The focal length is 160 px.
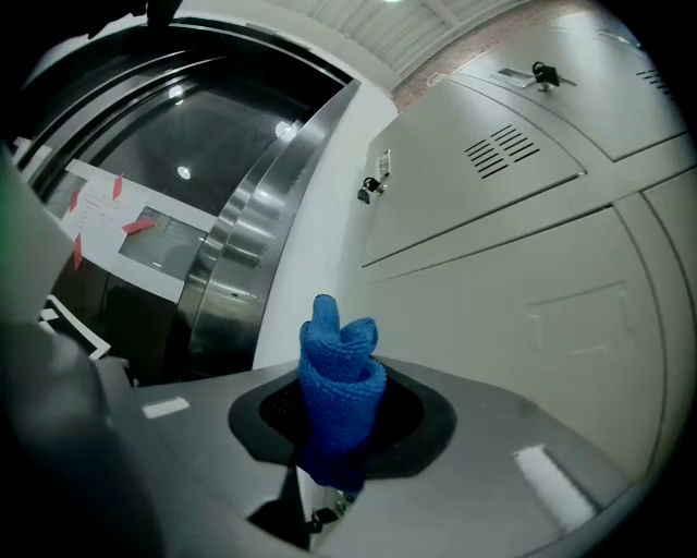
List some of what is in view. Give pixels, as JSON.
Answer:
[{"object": "bunched blue cloth", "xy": [341, 376]}]

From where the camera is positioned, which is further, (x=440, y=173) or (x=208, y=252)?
(x=208, y=252)

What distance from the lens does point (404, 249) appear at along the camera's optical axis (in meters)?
0.177

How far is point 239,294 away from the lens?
17.3 cm

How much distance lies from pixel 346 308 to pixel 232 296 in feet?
0.481

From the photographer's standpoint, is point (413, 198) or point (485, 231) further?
point (413, 198)

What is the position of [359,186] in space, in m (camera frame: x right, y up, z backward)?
(0.027, 0.212, -0.363)

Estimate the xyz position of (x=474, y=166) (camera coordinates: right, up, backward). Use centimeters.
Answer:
(12.9, 11.3, -12.5)

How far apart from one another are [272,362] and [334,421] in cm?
16.2

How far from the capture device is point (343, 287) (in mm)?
260

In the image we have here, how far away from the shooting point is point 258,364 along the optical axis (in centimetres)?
18.1

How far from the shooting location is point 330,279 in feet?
0.939

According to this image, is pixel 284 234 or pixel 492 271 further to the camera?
pixel 284 234

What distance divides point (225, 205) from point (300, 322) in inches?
15.80

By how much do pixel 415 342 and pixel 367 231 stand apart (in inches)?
7.21

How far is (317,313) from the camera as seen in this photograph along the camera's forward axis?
9.7 centimetres

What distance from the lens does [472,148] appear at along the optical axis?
131 millimetres

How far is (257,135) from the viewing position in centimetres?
48.1
